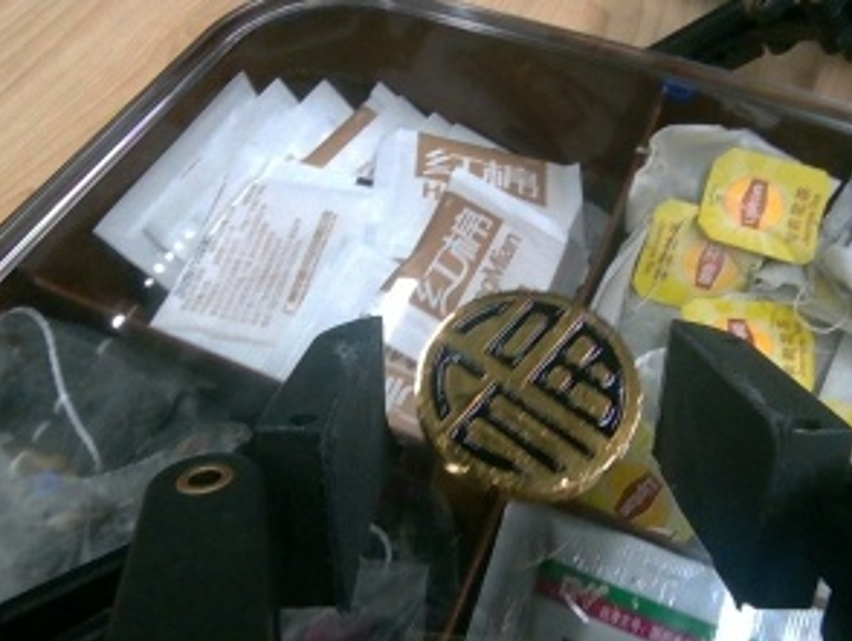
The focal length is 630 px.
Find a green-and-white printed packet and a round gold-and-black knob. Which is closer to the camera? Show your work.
Green-and-white printed packet: at (604, 610), depth ≈ 11.3 cm
Round gold-and-black knob: at (528, 395), depth ≈ 8.9 cm
Compare the depths: 8.9 < 11.3
Closer: round gold-and-black knob
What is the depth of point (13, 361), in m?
0.13
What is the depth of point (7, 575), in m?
0.11
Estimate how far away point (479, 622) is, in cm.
12.1
